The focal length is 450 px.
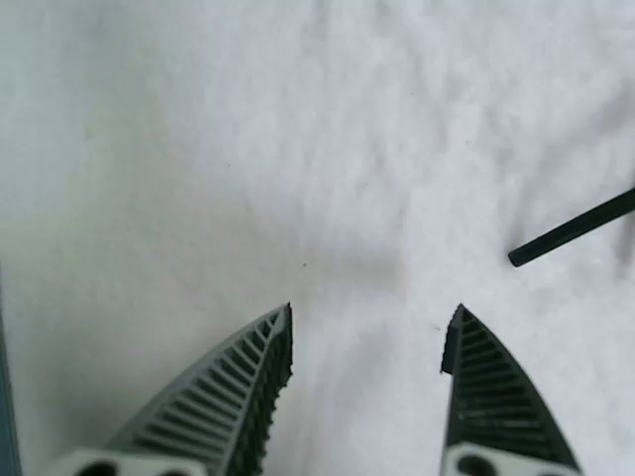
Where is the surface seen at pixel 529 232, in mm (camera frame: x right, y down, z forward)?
(63, 0, 129)

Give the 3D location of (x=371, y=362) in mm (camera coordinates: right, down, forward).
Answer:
(20, 40, 140)

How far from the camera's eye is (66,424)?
0.521 feet

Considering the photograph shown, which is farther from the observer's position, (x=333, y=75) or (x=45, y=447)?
(x=45, y=447)

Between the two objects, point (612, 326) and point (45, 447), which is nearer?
point (612, 326)

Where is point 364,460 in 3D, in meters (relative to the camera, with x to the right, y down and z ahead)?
(0.018, 0.072, 0.144)

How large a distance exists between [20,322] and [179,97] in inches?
3.76

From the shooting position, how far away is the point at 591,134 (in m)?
0.124

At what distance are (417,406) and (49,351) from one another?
0.124m

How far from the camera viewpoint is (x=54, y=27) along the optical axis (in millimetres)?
144

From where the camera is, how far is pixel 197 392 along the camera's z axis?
93mm

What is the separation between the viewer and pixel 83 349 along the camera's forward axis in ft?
0.505

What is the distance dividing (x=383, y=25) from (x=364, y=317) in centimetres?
8.6

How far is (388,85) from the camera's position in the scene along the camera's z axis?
0.130 metres

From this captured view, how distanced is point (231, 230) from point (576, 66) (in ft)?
0.356

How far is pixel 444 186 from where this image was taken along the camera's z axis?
0.430 feet

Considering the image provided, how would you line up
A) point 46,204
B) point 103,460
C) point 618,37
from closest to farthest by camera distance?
point 103,460 < point 618,37 < point 46,204

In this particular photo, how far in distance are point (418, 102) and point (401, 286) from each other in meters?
0.054

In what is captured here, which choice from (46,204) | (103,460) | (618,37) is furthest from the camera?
(46,204)

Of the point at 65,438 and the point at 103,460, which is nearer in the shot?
the point at 103,460

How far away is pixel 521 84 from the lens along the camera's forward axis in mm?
125

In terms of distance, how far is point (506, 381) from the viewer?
9.6 centimetres

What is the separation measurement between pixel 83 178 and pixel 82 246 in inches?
0.88
